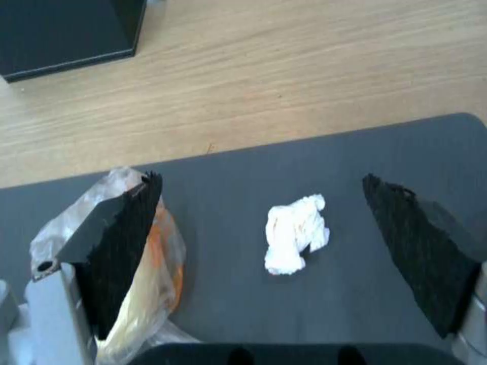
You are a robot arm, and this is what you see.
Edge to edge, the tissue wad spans 1.9 inches.
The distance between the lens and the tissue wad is 7.4 inches.
